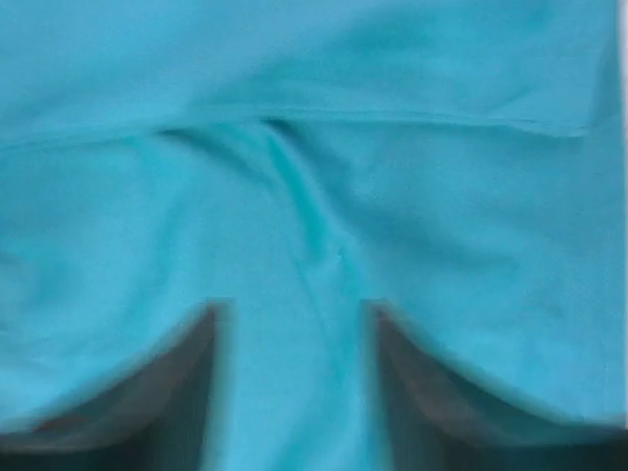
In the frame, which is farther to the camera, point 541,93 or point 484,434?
point 541,93

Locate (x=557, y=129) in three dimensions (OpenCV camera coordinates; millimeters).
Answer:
(99, -43, 229)

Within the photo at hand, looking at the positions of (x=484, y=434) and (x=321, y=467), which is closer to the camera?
(x=484, y=434)

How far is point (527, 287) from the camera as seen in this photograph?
0.769 ft

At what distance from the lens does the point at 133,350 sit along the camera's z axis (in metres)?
0.262

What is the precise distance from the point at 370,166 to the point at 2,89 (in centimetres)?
18.1

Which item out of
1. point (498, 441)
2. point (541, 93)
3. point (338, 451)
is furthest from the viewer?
point (338, 451)

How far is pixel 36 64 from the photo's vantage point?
0.263 metres

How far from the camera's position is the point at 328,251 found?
24.2cm

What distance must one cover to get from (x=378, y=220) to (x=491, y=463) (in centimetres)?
18.1

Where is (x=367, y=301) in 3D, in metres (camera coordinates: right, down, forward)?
(0.023, 0.029, 0.242)

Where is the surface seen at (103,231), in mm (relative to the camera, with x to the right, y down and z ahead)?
(-100, -2, 262)

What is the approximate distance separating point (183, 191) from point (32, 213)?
0.077 metres

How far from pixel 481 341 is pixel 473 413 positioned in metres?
0.168

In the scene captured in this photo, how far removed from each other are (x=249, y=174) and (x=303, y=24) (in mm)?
69

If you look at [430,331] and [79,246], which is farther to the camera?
[79,246]

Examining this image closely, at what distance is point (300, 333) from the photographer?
249 millimetres

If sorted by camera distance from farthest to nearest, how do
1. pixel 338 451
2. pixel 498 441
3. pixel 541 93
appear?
1. pixel 338 451
2. pixel 541 93
3. pixel 498 441

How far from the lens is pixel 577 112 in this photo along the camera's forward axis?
0.228m

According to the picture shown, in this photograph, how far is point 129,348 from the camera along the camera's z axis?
0.262 meters

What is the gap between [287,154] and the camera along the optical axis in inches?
9.56

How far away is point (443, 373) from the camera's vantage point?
9.7cm

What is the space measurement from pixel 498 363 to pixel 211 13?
198 mm
